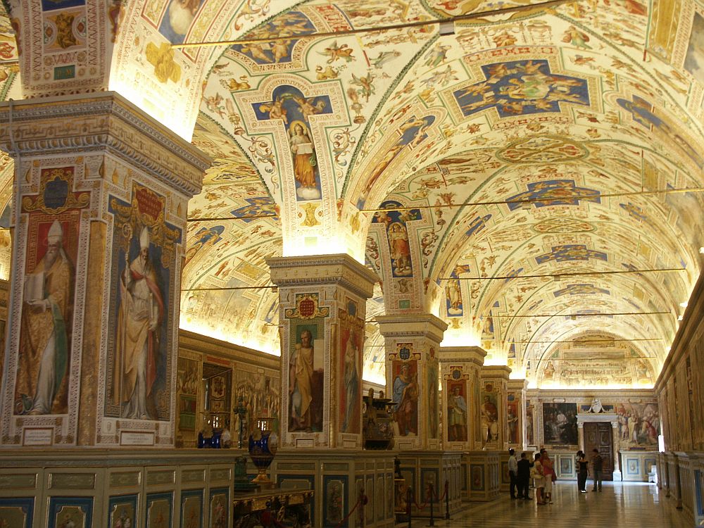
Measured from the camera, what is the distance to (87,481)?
7.45 m

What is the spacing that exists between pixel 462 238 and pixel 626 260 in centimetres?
919

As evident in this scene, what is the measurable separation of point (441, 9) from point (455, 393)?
1638 cm

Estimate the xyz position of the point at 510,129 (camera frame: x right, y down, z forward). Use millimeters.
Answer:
(3319, -2817, 17375)

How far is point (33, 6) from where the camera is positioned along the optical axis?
8633 millimetres

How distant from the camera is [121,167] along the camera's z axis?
8.57 meters

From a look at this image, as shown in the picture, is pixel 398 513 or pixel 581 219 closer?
pixel 398 513

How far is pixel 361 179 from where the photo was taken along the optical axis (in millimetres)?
15555

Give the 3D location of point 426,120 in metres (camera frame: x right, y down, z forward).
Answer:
(1.41, -2.72, 15.73)

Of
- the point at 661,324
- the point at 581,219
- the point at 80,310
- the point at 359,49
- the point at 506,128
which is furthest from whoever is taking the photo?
the point at 661,324

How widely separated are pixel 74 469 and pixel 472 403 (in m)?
20.4

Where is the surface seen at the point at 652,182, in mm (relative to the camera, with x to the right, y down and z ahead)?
(6743, -1826, 18578)

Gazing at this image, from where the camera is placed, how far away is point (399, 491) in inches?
739

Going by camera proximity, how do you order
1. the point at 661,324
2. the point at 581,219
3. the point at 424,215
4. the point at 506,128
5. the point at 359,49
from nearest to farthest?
the point at 359,49, the point at 506,128, the point at 424,215, the point at 581,219, the point at 661,324

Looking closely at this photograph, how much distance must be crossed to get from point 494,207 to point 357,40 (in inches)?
404

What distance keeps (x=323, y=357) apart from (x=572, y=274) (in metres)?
13.6

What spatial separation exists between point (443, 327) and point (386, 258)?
8.02 ft

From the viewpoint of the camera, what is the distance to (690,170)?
1552 centimetres

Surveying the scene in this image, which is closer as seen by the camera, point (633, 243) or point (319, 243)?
point (319, 243)

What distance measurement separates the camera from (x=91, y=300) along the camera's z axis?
802 cm

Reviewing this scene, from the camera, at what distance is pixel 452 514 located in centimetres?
2052

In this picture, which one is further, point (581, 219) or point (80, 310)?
point (581, 219)

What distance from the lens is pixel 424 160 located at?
1700 cm
